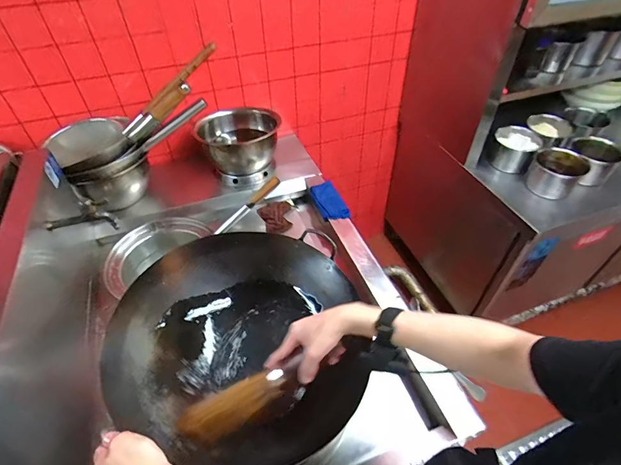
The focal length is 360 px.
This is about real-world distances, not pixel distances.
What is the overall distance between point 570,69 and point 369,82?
0.736 metres

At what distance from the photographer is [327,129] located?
1.640 m

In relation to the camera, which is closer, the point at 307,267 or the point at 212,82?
the point at 307,267

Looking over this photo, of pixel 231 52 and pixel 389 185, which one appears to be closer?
pixel 231 52

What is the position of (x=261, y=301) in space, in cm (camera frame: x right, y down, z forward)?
(-12.0, 16.9, 87.4)

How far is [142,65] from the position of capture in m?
1.160

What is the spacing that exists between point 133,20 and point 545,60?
1388mm

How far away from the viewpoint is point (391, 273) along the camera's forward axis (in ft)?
6.222

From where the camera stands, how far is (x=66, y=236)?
3.472ft

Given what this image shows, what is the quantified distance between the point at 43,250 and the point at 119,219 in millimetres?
287

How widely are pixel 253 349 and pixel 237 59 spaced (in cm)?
99.9

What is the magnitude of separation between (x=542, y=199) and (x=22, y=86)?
5.548ft

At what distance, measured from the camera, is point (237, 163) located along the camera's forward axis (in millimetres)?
1219

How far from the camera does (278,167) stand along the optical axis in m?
1.500

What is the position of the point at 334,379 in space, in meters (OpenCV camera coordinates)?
(0.042, 0.260, 0.632)

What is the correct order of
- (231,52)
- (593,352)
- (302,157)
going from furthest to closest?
1. (302,157)
2. (231,52)
3. (593,352)

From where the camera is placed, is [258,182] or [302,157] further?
[302,157]

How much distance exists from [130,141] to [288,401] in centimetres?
88.9

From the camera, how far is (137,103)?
1.226 m

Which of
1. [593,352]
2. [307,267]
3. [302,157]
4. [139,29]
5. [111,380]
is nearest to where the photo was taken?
[593,352]

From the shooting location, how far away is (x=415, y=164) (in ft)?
5.523

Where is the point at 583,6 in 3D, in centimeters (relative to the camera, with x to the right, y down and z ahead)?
(66.3, -54.9, 86.9)

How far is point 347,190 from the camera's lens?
2015 millimetres
